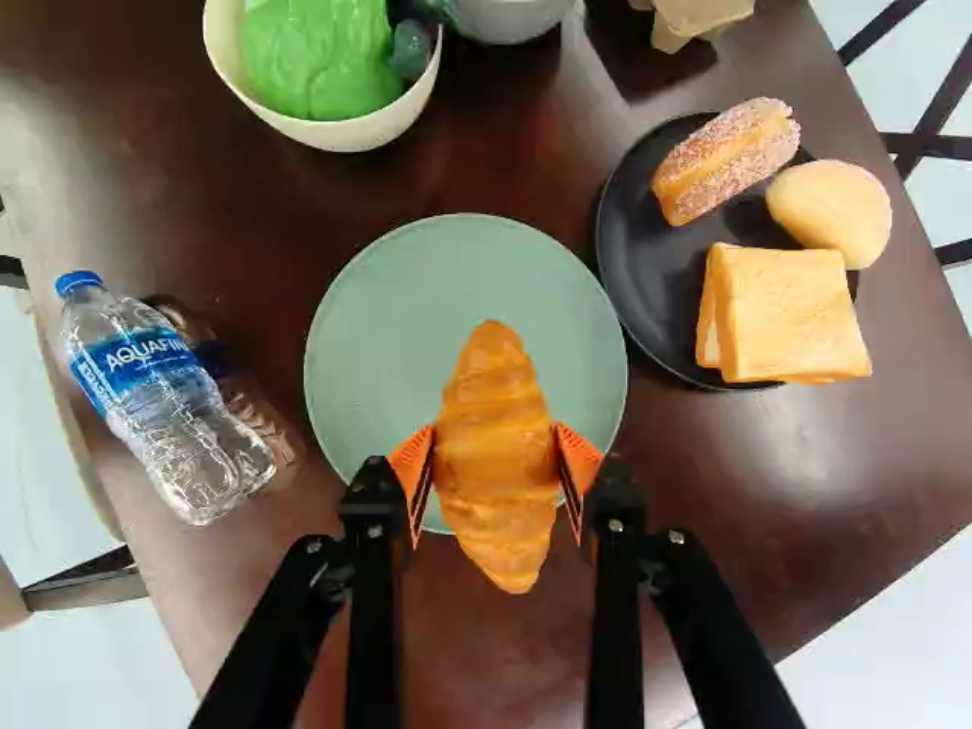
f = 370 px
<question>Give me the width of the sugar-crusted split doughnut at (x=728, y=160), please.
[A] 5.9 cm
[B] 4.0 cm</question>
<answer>[A]</answer>
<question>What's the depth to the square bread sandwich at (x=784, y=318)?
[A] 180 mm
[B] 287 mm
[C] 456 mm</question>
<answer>[B]</answer>
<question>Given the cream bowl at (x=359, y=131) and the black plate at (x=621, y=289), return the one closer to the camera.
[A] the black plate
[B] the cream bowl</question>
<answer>[B]</answer>
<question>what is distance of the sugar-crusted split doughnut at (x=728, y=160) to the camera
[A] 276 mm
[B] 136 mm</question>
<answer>[A]</answer>
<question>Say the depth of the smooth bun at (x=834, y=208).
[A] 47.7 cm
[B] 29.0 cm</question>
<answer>[B]</answer>
